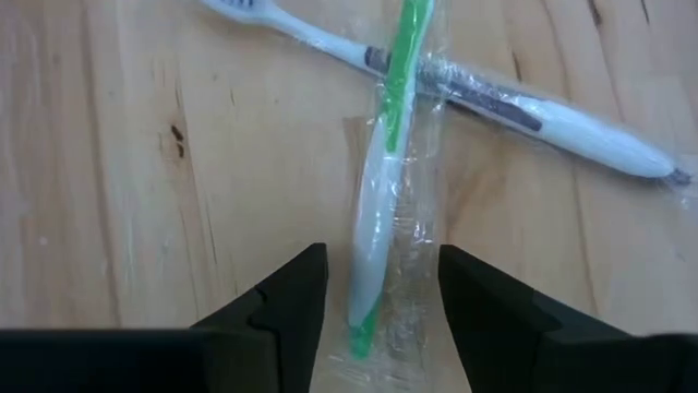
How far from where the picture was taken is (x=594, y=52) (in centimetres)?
13.0

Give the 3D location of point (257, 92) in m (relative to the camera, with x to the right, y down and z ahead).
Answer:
(-0.029, -0.034, 0.115)

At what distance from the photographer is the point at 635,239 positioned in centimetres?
12.3

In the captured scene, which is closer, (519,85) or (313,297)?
(313,297)

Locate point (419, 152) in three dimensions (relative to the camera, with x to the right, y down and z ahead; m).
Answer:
(0.024, -0.015, 0.118)

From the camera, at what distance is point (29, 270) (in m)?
0.10

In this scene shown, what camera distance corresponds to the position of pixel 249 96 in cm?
11.4

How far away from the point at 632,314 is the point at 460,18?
0.389ft

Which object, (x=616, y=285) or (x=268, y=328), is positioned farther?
(x=616, y=285)

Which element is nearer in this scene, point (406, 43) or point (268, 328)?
point (268, 328)

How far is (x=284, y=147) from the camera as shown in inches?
4.47

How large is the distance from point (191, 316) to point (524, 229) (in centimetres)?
11.0

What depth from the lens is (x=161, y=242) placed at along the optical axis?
0.11 m

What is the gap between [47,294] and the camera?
101 mm

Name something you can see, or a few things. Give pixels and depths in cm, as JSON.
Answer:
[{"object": "white wrapped toothbrush", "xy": [513, 109], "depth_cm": 12.1}, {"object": "green-and-white wrapped toothbrush", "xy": [382, 197], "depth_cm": 11.2}]

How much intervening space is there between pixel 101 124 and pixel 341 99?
0.07m

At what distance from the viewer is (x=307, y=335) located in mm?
79

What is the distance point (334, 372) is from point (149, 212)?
0.244 ft
